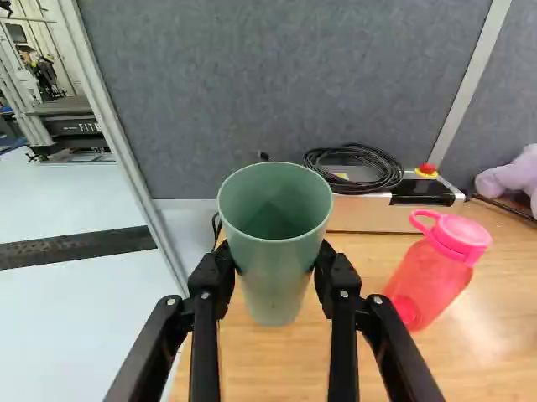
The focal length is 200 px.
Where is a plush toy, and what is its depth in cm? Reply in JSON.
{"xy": [492, 182], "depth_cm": 53.4}
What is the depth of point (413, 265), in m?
0.23
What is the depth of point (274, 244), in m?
0.12
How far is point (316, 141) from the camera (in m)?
0.52
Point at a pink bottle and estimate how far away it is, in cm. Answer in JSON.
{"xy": [435, 271], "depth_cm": 21.1}
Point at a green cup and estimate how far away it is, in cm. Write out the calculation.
Location: (274, 204)
Edges: (263, 162), (302, 295)
Span in pixels = sqrt((302 - 263)^2 + (295 - 162)^2) = 139 px
True span: about 11.9 cm
Distance from the camera = focal length * true span / span in pixels = 200 * 11.9 / 139 = 17.1 cm
